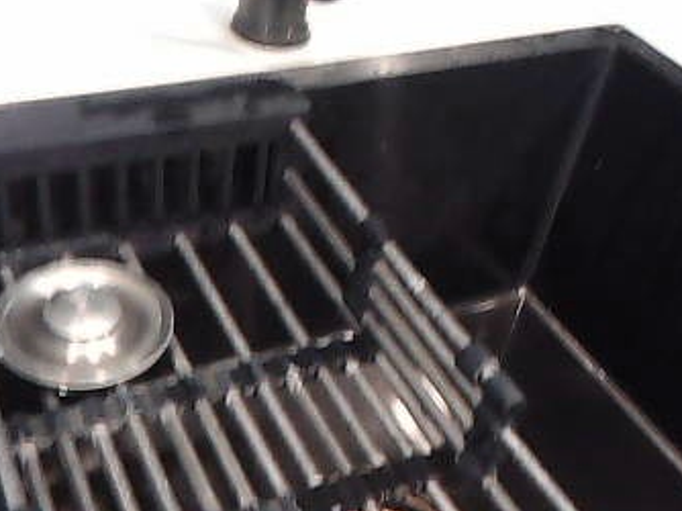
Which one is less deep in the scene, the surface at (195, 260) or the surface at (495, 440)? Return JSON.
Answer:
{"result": "surface at (495, 440)"}
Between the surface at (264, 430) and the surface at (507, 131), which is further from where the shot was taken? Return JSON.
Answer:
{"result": "surface at (507, 131)"}
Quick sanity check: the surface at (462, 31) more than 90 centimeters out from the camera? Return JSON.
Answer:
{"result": false}
